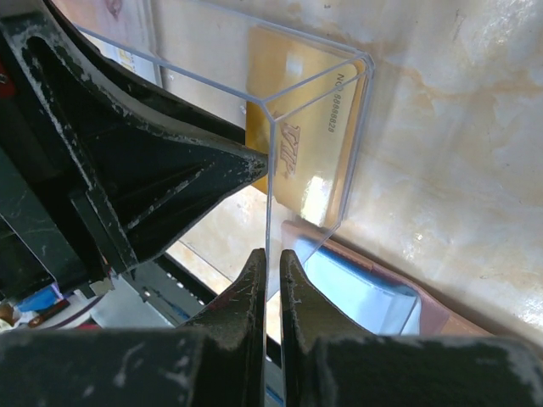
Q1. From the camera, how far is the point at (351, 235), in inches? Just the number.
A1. 7.6

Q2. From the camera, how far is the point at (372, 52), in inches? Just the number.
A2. 5.4

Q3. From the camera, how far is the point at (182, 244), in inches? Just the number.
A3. 13.9

